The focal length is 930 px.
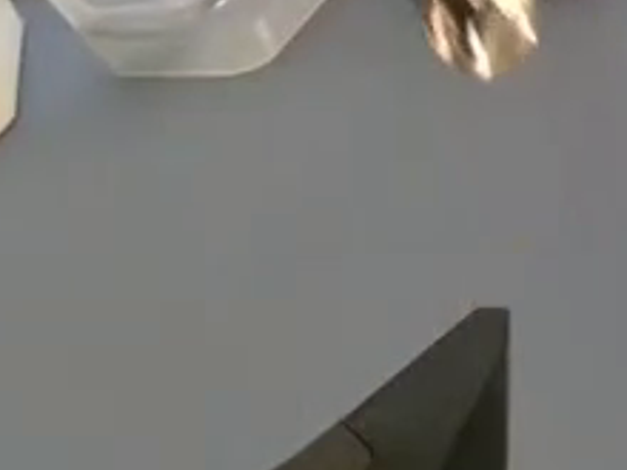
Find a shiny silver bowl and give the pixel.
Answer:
(483, 12)

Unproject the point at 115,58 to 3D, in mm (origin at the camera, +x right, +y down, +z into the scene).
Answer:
(-109, -103, 566)

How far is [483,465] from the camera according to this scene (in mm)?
80

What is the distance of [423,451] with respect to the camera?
6.9 cm

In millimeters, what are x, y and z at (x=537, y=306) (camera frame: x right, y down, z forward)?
(79, 26, 322)

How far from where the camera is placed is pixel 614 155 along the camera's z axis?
363mm

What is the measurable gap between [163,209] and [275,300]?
10.4 cm

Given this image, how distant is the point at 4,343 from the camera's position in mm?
432

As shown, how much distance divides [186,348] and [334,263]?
6.5 cm

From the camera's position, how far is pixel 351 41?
51.3 cm

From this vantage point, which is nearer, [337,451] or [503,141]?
[337,451]

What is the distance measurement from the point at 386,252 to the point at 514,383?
0.306 feet

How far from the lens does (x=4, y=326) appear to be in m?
0.441

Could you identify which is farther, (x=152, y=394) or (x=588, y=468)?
(x=152, y=394)

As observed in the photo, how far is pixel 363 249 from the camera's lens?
15.13 inches

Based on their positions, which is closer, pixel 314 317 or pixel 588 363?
pixel 588 363

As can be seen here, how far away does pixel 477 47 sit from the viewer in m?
0.454

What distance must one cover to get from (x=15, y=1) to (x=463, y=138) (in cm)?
45.5
